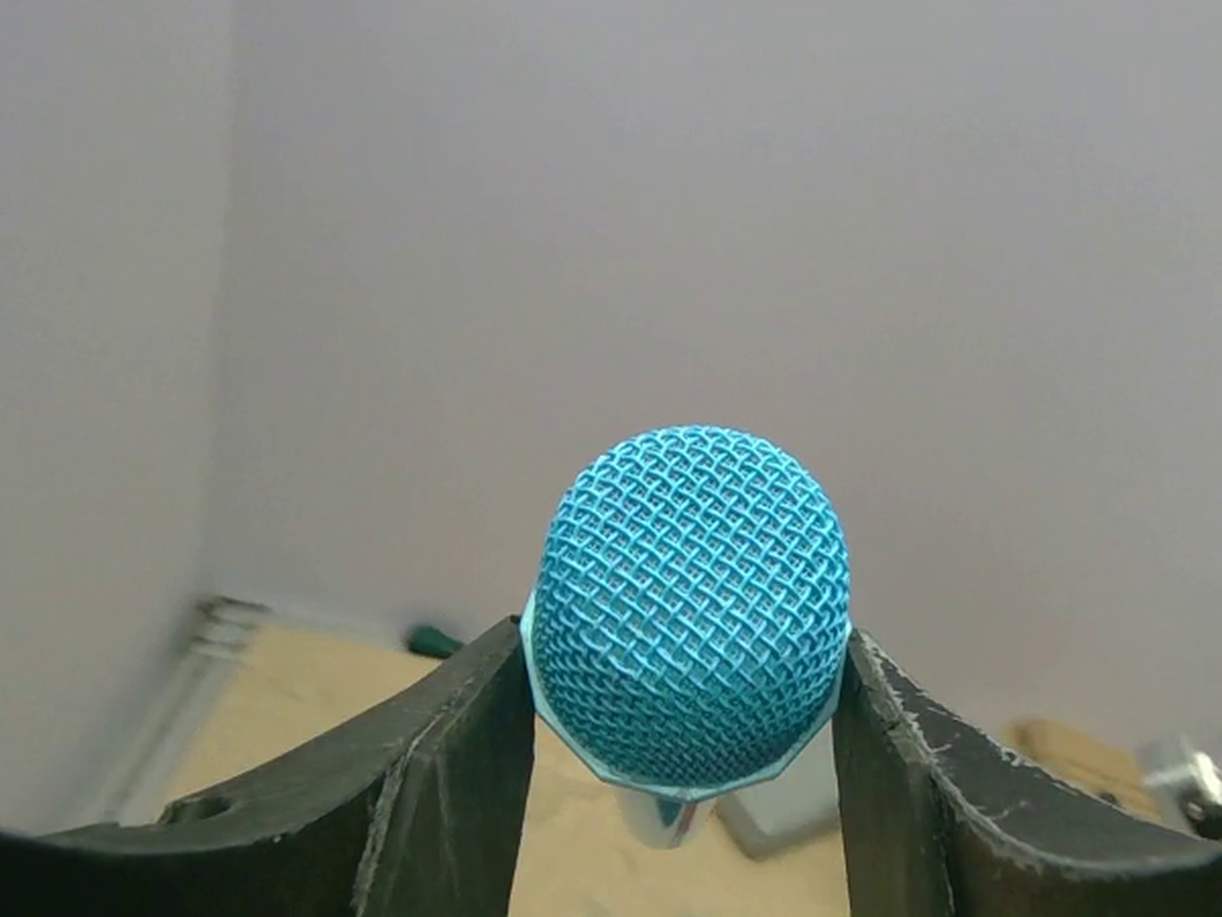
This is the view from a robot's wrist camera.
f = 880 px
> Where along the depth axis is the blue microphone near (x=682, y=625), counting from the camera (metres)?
It's roughly 0.107 m from the lens.
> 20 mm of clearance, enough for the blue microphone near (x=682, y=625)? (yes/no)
no
